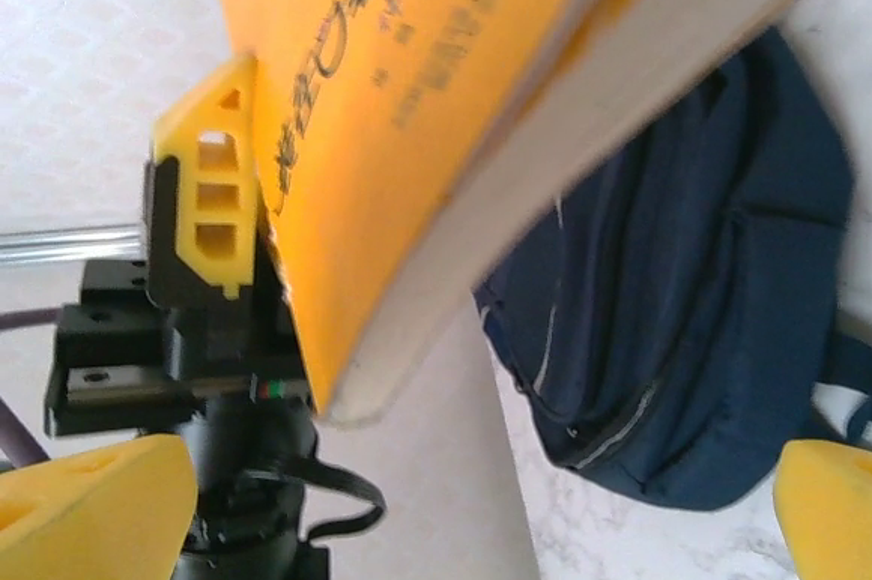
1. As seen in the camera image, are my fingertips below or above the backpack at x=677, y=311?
below
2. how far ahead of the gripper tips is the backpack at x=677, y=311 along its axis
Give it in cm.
14.0 cm
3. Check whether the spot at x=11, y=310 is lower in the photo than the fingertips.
no
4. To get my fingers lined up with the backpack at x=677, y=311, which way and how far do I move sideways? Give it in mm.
80 mm to the right
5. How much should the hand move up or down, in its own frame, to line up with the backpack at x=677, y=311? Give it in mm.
64 mm down
